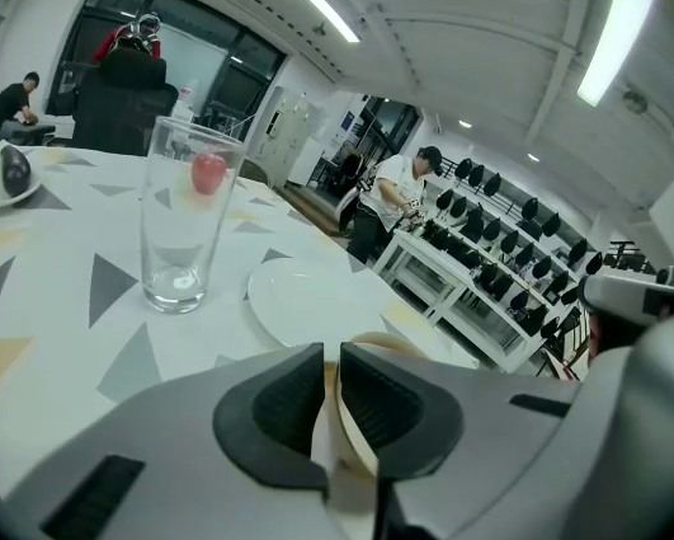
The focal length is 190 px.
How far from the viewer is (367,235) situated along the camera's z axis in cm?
170.5

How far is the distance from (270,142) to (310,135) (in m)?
1.11

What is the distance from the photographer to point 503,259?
1784 millimetres

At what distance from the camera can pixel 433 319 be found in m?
1.15

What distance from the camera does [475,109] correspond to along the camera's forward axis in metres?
1.91

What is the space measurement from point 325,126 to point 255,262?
4858 millimetres

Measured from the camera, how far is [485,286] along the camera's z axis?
6.332ft

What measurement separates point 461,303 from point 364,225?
6.880ft

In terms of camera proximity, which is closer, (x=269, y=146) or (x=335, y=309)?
(x=335, y=309)

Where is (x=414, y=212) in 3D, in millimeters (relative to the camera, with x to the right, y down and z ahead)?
(600, -434, 1374)

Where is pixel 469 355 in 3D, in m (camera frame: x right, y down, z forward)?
(0.236, 0.157, 0.295)

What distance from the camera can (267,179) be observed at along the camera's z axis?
122.7 centimetres

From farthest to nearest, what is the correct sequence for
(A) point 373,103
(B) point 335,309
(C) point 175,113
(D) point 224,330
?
(A) point 373,103 > (C) point 175,113 > (B) point 335,309 > (D) point 224,330

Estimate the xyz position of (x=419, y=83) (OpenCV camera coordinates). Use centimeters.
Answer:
(137.2, -299.3, 213.1)

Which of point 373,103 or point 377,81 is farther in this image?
point 373,103

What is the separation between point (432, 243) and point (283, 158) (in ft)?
9.96

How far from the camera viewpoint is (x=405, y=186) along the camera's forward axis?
1.47 metres

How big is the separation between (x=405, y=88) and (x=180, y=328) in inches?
158.91

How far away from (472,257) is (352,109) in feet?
14.89

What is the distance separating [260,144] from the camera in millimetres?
2731

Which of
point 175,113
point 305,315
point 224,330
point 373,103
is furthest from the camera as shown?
point 373,103

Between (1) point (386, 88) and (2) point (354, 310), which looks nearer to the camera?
(2) point (354, 310)

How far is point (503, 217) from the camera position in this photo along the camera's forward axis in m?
1.66
